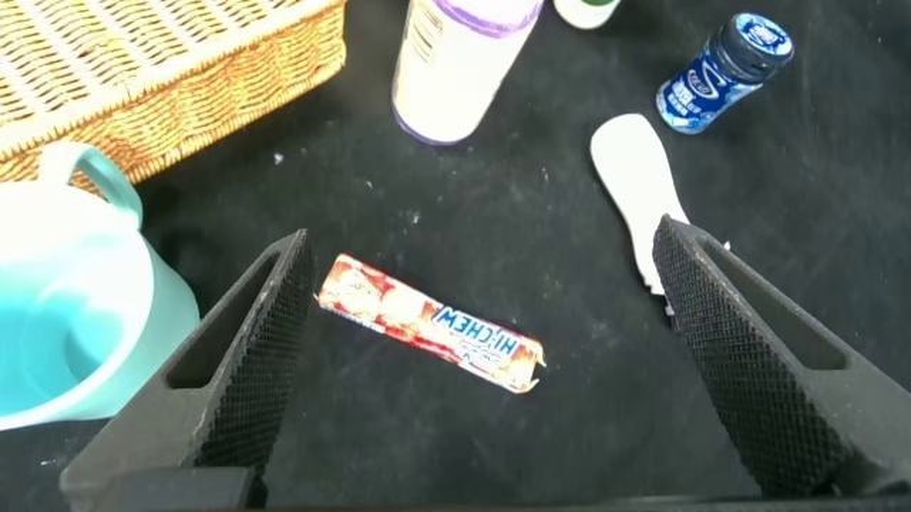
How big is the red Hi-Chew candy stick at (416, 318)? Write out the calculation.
Actual size ≈ 12.3 cm
Opposite edges: (327, 278), (532, 370)
Apparent size = √((532 - 327)² + (370 - 278)²) = 225 px
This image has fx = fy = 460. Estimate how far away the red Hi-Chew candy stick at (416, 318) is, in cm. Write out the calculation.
Depth = focal length × actual size / apparent size = 460 × 12.3 / 225 = 25.1 cm
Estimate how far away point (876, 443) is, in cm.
6.3
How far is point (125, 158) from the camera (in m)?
0.236
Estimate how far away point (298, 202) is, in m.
0.272
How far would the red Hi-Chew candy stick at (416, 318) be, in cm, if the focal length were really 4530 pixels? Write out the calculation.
Depth = focal length × actual size / apparent size = 4530 × 12.3 / 225 = 247.6 cm
